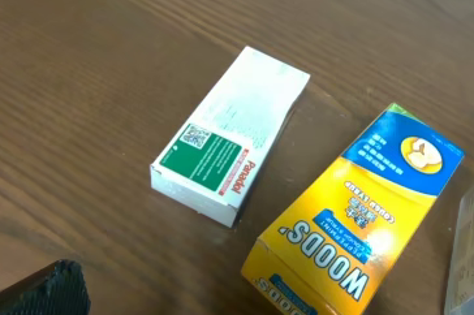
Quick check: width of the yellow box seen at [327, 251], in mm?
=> roughly 53 mm
